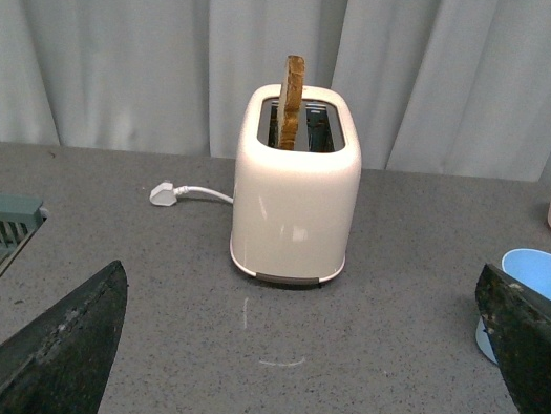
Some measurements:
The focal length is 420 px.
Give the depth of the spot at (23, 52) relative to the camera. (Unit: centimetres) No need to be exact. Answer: 63 cm.
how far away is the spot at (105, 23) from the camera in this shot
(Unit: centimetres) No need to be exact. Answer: 61 cm.
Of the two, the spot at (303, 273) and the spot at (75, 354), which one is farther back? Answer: The spot at (303, 273).
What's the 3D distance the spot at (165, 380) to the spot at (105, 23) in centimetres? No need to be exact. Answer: 51 cm.
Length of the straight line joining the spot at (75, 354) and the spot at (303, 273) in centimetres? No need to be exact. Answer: 40 cm.
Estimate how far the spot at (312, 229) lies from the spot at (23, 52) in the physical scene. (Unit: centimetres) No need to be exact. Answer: 54 cm.
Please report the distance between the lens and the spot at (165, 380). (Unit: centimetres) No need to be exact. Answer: 38 cm.
